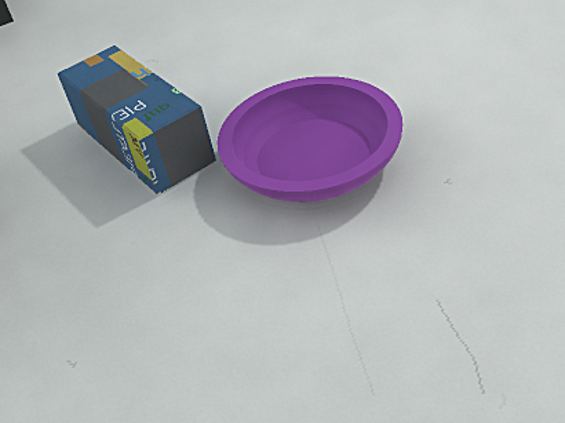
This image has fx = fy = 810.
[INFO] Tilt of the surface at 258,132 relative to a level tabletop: 48 deg
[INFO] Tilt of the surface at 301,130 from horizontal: 1 deg
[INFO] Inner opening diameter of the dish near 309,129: 5.2 cm
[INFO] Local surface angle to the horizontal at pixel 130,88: 0 deg
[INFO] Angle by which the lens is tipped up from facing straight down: 48 deg
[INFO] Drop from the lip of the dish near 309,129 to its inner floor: 1.0 cm
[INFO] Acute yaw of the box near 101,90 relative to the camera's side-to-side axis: 52 deg
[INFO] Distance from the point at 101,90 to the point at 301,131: 7.0 cm
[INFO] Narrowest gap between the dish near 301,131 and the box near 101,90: 0.4 cm
